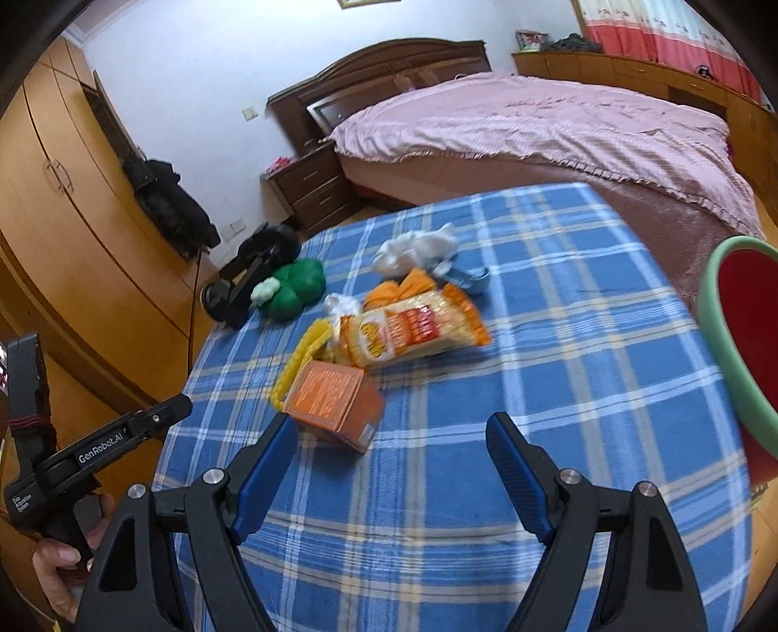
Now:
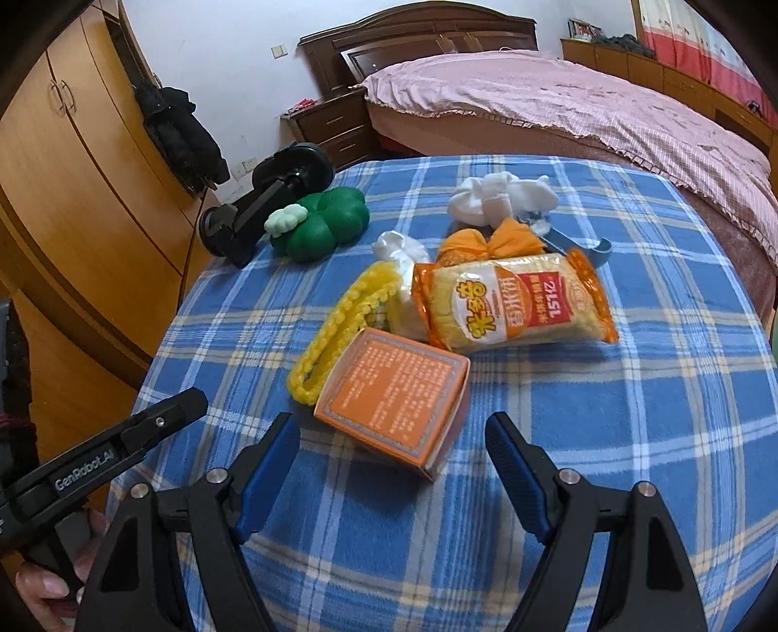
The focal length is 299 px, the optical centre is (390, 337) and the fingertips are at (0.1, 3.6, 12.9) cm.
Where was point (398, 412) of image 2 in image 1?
[323, 404]
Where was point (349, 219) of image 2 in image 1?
[310, 286]
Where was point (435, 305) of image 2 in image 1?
[350, 341]
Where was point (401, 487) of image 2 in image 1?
[344, 460]
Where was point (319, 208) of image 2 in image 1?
[289, 278]
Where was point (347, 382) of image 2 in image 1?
[298, 392]
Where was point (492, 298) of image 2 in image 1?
[383, 331]
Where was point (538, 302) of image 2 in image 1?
[414, 328]
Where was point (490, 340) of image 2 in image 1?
[385, 357]
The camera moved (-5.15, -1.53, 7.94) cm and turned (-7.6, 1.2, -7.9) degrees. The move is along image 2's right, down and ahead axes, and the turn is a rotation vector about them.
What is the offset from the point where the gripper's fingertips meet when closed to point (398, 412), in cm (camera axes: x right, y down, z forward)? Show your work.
Match in image 1: (323, 404)
Lens distortion: small
With the camera's turn undone = (323, 404) rotated by (7.6, -1.2, 7.9) degrees = (312, 354)
Disparity in x = 312 − 398 = -86 px
Pixels from centre = 312 − 390 = -78 px
Depth = (focal length × move right − pixels from centre × move ahead) ÷ disparity = (299 × (-5.15) − (-78) × 7.94) ÷ (-86) = (-1539.85 − (-619.32)) ÷ (-86) = -920.53 ÷ (-86) = 10.7 cm
Right of the camera = (x − centre x) × depth ÷ focal length = (398 − 390) × 10.7 ÷ 299 = 0.3 cm
Down from the camera = (y − centre y) × depth ÷ focal length = (412 − 337) × 10.7 ÷ 299 = 2.7 cm
Offset = (right, down, depth) − fingertips = (0.3, 2.7, 10.7) − (0.1, 3.6, 12.9) = (0.2, -0.9, -2.2) cm
If I closed now, would that point be between the fingertips? maybe
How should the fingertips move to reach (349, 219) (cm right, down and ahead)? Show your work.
Match in image 1: (310, 286)
Lens distortion: small
With the camera's turn undone = (310, 286) rotated by (7.6, -1.2, 7.9) degrees = (311, 232)
Disparity in x = 311 − 349 = -38 px
Pixels from centre = 311 − 390 = -79 px
Depth = (focal length × move right − pixels from centre × move ahead) ÷ disparity = (299 × (-5.15) − (-79) × 7.94) ÷ (-38) = (-1539.85 − (-627.26)) ÷ (-38) = -912.59 ÷ (-38) = 24.0 cm
Right of the camera ≈ -3.5 cm
Down from the camera ≈ -10.1 cm
Offset = (right, down, depth) − fingertips = (-3.5, -10.1, 24.0) − (0.1, 3.6, 12.9) = (-3.6, -13.7, 11.1) cm
If I closed now, would that point be between the fingertips? no
